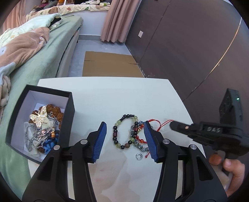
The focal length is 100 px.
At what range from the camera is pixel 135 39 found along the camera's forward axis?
1.230m

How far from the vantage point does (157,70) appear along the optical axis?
0.898 meters

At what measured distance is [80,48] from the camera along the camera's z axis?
1110 mm

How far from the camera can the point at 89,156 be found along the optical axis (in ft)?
0.204

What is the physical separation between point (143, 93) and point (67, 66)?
27.27 inches

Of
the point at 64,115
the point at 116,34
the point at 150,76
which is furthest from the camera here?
the point at 116,34

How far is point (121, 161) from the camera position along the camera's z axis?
0.486ft

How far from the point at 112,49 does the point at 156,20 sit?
787 mm

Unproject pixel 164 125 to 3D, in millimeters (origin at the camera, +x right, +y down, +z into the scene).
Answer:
(100, 65, 223)

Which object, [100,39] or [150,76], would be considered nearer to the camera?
[150,76]

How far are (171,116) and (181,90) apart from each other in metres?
0.527

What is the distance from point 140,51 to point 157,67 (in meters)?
0.420

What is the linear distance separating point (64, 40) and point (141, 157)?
686 mm

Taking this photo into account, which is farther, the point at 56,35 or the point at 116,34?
the point at 116,34

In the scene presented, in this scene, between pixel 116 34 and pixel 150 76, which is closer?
pixel 150 76

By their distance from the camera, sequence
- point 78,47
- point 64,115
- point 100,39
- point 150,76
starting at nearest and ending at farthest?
point 64,115 → point 150,76 → point 78,47 → point 100,39

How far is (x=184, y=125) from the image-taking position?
0.481 ft

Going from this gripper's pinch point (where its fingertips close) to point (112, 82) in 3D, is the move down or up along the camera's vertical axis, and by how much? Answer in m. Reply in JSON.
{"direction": "up", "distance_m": 0.082}

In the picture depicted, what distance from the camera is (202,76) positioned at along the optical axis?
18.51 inches

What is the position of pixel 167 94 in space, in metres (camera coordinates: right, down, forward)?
(0.142, -0.019, 0.299)

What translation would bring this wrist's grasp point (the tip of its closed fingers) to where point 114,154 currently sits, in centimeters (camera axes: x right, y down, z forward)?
(-1.8, 6.5, 2.3)

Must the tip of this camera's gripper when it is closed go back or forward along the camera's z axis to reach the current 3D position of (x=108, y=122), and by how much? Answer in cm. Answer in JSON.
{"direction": "forward", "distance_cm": 5.7}

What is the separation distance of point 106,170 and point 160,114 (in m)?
0.186

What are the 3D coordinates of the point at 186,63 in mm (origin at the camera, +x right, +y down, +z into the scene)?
(473, -275, 580)

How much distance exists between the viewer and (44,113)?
0.127 meters

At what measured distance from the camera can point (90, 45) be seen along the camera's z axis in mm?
1228

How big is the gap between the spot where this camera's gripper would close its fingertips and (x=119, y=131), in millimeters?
60
